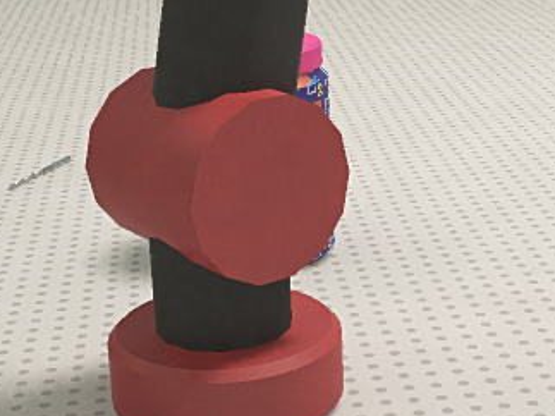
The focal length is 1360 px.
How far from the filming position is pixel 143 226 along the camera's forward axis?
55.9cm

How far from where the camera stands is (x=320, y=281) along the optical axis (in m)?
0.729

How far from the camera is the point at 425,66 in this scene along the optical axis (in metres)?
1.219

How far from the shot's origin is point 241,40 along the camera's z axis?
0.530 m

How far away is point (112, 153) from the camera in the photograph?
56.2cm

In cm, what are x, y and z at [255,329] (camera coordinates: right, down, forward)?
(-0.9, 5.0, 56.4)

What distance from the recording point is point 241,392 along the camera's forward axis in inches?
21.50

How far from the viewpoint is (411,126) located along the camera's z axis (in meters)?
1.023

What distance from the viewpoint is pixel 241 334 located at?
1.844 ft

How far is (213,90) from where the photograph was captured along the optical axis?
21.00 inches
